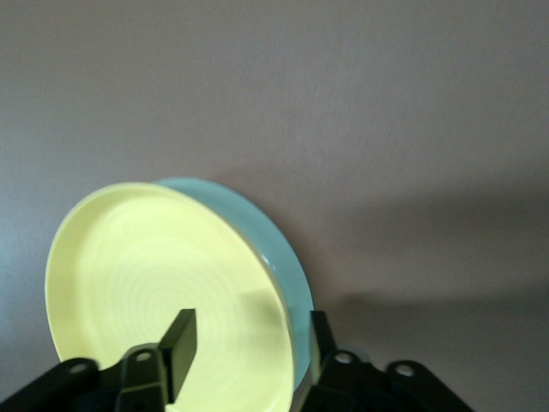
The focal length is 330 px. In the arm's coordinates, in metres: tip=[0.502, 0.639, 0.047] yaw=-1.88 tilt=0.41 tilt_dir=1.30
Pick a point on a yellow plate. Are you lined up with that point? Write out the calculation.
Yellow plate: at (140, 253)
Spot straight below the gripper: (278, 304)
Gap right in the image: about -0.106 m
Gap up in the image: about 0.020 m
Image right, in the arm's axes = (cos(yaw), sin(yaw)) = (cos(-1.88), sin(-1.88)) = (-0.304, -0.953)
Image up, in the arm's axes = (-sin(yaw), cos(yaw)) = (0.953, -0.304)
Move = gap right * image right + gap up * image up = -0.106 * (-0.304, -0.953) + 0.020 * (0.953, -0.304) = (0.051, 0.095) m
Goal = tip + move = (0.502, 0.639) + (0.051, 0.095) = (0.553, 0.734) m
Distance to move = sqrt(0.051^2 + 0.095^2) = 0.108 m
Lined up (within 0.02 m)? 0.108 >= 0.02, so no
